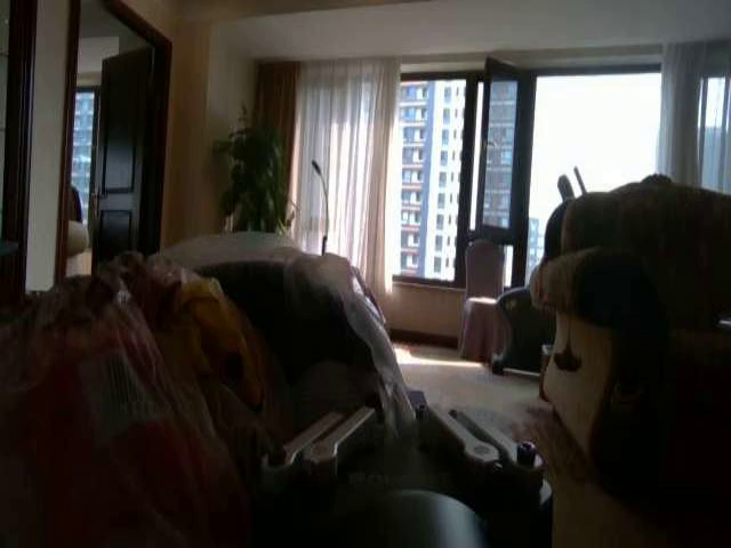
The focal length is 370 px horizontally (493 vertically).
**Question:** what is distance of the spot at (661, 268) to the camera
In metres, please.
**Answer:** 1.679 metres, roughly.

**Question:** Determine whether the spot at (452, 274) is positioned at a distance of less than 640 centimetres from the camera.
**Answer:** yep

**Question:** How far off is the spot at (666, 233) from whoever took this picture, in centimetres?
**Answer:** I'd estimate 169.7 centimetres.

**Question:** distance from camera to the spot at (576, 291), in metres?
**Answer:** Close to 1.300 metres.

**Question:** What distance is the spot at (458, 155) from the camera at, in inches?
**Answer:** Depth: 160.4 inches.

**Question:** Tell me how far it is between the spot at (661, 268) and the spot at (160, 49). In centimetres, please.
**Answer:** 412.7 centimetres or so.

